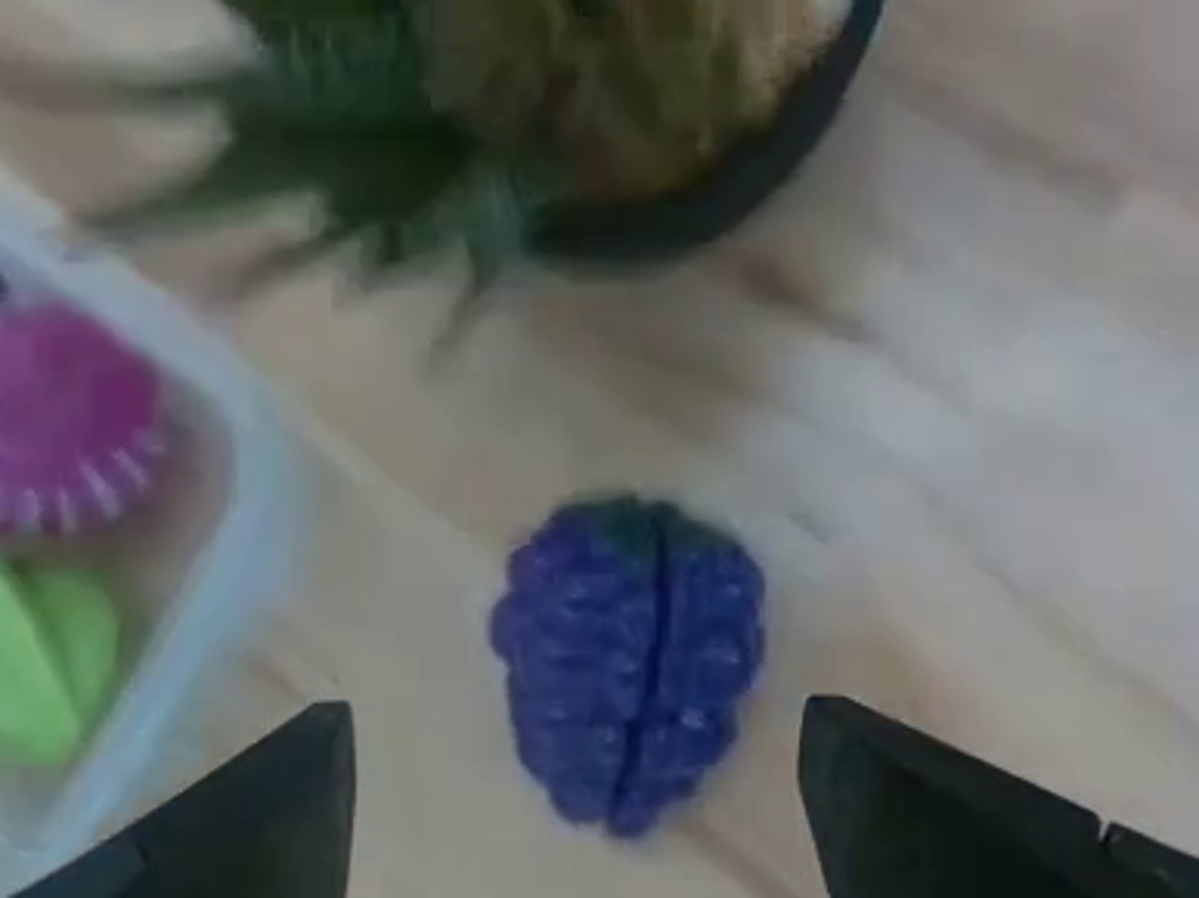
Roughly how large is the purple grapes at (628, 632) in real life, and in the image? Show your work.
True size ≈ 6.3 cm
Endpoints: (566, 820), (671, 503)
Size in pixels = √((671 - 566)² + (820 - 503)²) = 334 px
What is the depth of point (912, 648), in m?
0.19
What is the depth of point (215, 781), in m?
0.08
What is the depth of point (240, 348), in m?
0.25
